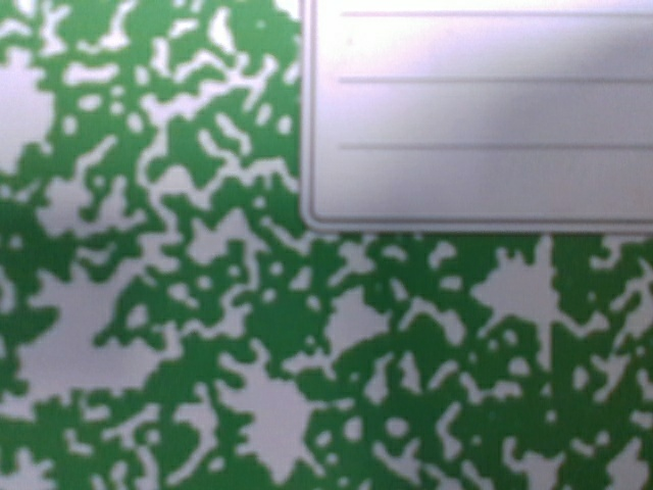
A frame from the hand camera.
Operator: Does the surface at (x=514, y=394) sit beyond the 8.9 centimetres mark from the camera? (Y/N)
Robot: N
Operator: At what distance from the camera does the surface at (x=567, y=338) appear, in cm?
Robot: The depth is 6.7 centimetres.
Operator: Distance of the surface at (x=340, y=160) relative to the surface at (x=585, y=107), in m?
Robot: Roughly 0.027 metres in a straight line.
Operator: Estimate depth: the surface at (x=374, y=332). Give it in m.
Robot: Close to 0.067 metres.
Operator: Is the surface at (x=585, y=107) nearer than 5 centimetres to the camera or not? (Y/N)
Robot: N
